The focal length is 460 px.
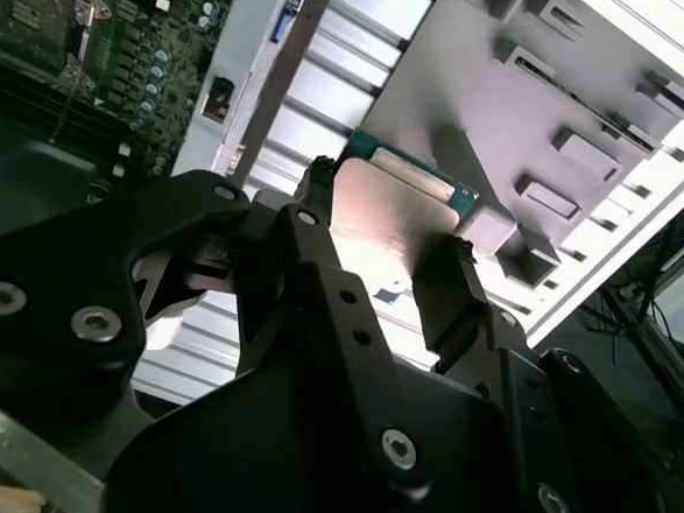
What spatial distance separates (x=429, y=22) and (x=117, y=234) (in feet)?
1.028

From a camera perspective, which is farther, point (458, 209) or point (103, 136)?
point (103, 136)

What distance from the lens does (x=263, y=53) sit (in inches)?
8.11

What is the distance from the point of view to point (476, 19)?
1.066 feet

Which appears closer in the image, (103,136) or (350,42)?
(350,42)

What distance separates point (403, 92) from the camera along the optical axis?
1.170 feet

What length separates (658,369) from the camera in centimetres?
104.0

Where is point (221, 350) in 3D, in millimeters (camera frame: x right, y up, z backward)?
(-138, -108, -535)

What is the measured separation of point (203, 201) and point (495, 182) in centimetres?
34.1

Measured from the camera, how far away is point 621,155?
1.235ft

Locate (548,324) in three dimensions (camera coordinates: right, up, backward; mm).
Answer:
(223, -74, -495)

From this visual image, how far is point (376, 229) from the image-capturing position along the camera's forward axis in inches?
5.81

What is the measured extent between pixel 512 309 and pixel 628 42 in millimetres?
266

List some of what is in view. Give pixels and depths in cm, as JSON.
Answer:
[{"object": "cpu", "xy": [393, 198], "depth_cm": 14.2}]

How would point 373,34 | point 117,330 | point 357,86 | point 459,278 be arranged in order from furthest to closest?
point 357,86
point 373,34
point 459,278
point 117,330

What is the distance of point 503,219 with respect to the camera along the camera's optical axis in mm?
258

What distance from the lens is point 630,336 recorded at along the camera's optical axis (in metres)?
1.131

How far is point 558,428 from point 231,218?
77 mm
